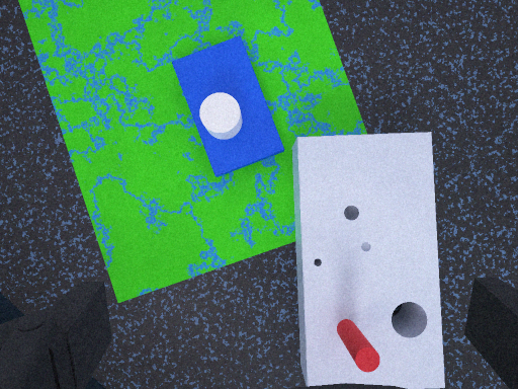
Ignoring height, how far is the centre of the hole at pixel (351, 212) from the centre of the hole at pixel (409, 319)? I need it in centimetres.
8
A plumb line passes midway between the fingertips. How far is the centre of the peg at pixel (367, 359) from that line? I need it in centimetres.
7
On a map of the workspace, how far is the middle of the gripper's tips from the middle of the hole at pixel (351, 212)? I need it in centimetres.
6
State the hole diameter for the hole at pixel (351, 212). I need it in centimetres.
1
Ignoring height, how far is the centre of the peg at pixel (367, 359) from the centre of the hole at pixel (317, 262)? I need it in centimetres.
5
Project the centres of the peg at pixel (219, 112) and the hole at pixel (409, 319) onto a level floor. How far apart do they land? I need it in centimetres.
19
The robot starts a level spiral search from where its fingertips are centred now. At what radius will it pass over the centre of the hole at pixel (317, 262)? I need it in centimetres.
3
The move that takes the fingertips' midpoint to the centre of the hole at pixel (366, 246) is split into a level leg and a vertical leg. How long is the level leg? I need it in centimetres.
6
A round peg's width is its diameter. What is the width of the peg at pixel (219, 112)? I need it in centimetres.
3
